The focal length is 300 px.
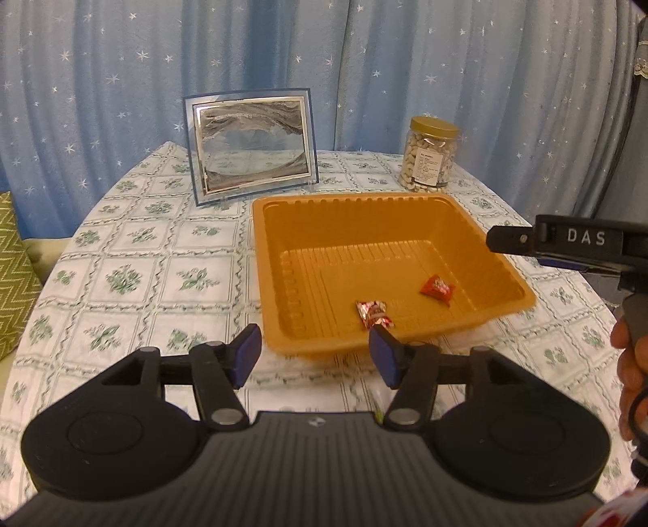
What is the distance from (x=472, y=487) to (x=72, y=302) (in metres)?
0.398

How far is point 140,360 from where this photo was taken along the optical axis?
0.082 metres

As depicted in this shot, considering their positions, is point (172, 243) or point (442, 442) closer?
point (442, 442)

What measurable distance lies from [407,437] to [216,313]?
270 mm

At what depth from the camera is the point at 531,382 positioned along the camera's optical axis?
0.063 metres

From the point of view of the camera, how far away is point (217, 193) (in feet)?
1.444

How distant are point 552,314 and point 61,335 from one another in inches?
23.74

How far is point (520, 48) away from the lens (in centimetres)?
59.9

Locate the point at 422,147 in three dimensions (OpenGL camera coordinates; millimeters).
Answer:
(192, 196, -496)

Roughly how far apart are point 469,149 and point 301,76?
590 mm

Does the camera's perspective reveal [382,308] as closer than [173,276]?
Yes

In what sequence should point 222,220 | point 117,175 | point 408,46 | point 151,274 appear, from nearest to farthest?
1. point 151,274
2. point 222,220
3. point 408,46
4. point 117,175

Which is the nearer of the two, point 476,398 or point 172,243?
point 476,398

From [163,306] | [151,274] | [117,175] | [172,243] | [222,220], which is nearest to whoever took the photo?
[163,306]

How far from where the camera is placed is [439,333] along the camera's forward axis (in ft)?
0.787

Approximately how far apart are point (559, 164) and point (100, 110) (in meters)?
1.589

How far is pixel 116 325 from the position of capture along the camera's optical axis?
0.261 metres

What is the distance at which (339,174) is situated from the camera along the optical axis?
58.6cm

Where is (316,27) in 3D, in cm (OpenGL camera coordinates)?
(0.1, 49.3, -51.4)

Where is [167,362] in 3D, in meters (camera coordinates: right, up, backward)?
(-0.048, -0.034, -0.085)

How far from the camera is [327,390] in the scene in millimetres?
238

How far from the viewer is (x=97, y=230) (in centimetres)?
38.2

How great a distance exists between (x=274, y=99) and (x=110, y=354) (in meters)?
0.428
